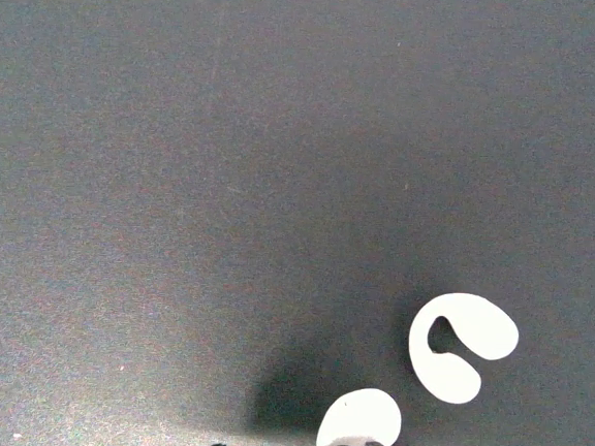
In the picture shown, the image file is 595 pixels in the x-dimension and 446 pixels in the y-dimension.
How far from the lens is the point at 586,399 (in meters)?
0.122

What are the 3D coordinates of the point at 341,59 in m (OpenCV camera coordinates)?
(0.012, -0.046, 0.126)

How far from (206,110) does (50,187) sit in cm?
4.9

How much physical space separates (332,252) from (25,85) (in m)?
0.100

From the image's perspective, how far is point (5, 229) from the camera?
0.123 meters

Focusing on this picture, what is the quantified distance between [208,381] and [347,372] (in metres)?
0.038

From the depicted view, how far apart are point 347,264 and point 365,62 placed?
0.057 meters

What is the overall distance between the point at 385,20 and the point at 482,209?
6.0cm

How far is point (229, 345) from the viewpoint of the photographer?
0.122m

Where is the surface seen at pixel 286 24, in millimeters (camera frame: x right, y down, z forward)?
(-3, -57, 127)

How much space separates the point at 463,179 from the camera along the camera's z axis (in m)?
0.125

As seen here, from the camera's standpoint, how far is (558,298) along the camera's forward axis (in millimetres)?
124

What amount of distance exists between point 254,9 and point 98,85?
0.050 meters

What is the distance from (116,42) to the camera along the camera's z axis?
0.126 metres

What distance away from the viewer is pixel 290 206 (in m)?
0.124

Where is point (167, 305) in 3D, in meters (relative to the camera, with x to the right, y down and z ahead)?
(-0.036, 0.023, 0.122)

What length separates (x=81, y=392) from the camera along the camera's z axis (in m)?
0.121

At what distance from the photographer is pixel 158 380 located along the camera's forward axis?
0.121 m
